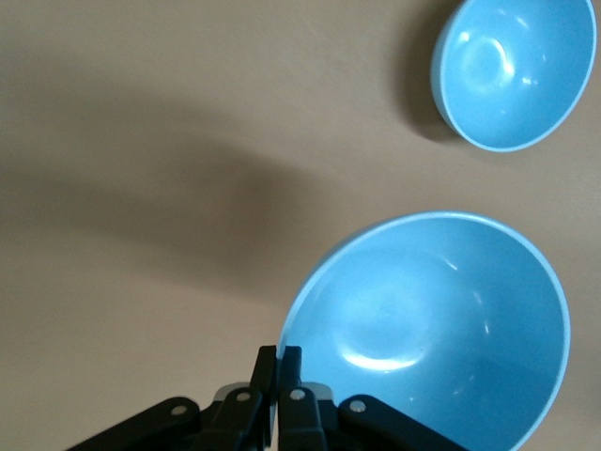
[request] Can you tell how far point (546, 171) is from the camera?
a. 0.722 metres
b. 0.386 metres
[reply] b
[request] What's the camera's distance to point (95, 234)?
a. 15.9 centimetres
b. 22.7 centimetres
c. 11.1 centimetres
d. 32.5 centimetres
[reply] d
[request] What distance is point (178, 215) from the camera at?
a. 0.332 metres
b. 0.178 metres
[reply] a
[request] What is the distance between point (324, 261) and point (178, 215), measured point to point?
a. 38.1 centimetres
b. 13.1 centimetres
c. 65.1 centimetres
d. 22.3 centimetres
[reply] d
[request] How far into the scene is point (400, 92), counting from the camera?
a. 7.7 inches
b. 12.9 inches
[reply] b
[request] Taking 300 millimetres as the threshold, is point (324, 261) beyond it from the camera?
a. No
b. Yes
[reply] a
